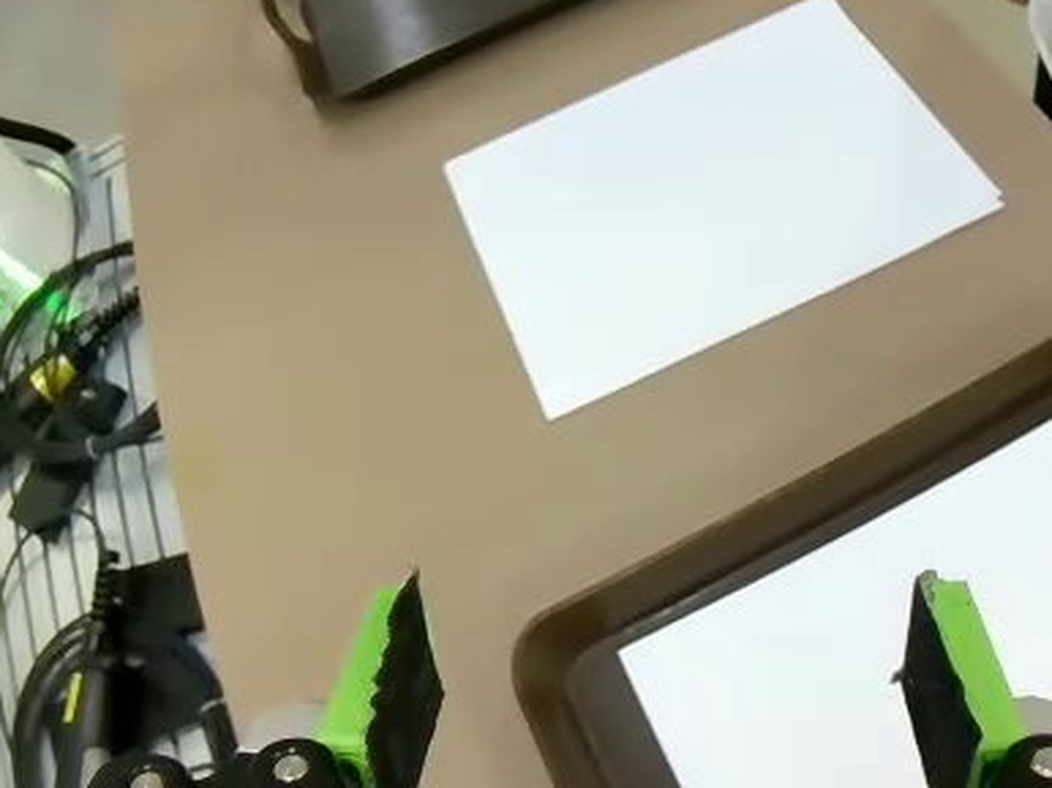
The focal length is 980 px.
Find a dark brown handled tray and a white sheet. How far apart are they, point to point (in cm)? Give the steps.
Dark brown handled tray: pixel (600, 751), depth ≈ 44.0 cm
White sheet: pixel (753, 175), depth ≈ 60.3 cm
Offset in the image plane ≈ 30.7 cm
Depth offset = 60.3 − 44.0 = 16.3 cm
Total distance = √(offset in the image plane² + depth offset²) = √(30.7² + 16.3²) = 34.8 cm
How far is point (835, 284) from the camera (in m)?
0.554
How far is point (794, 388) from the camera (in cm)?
52.7
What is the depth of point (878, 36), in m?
0.649
